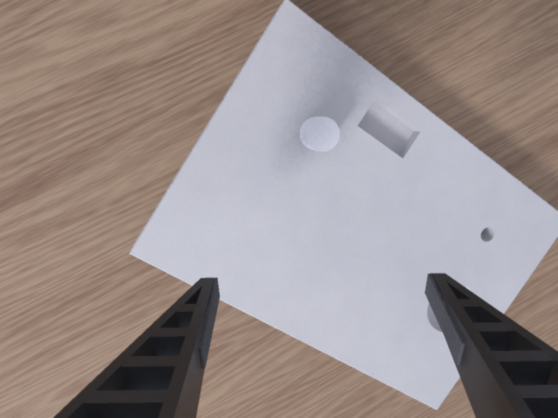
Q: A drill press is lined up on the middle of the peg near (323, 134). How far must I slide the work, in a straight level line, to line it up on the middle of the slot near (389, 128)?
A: 3.3 centimetres
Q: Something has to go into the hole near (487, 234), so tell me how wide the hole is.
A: 0.7 centimetres
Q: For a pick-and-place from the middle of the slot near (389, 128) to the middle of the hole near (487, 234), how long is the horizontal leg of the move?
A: 7.4 centimetres
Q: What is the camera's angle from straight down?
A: 17°
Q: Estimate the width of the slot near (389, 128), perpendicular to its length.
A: 1.4 centimetres
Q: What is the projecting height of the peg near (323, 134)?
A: 1.1 centimetres
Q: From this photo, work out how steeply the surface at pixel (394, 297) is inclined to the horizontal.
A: 0°
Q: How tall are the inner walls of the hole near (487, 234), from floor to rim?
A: 0.7 centimetres
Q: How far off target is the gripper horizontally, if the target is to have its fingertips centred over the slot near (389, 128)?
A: 6.6 centimetres
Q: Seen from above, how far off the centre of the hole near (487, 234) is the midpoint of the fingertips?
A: 9.7 centimetres
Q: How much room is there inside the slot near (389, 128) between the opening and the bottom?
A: 0.6 centimetres
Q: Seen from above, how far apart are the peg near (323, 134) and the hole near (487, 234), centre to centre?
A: 10.0 centimetres
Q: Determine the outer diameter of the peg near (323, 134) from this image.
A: 1.3 centimetres
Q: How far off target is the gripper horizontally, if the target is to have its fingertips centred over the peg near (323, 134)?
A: 4.9 centimetres
